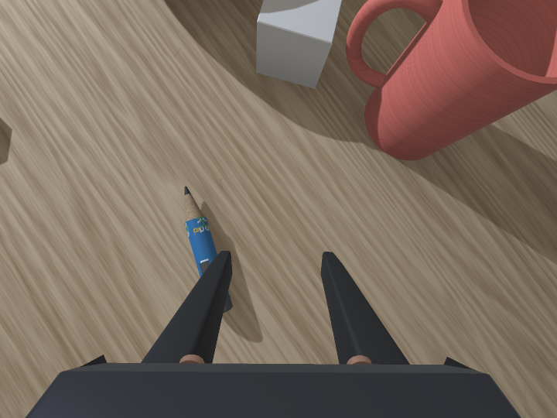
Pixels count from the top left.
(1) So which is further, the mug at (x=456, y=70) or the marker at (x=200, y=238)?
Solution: The marker.
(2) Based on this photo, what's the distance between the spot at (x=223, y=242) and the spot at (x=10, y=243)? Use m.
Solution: Roughly 0.139 m.
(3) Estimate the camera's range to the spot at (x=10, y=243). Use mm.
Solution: Roughly 173 mm.
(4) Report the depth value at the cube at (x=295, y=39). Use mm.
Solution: Roughly 165 mm.
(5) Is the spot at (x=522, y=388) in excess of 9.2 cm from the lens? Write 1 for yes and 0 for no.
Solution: 1
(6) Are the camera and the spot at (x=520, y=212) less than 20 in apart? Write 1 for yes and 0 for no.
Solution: 1
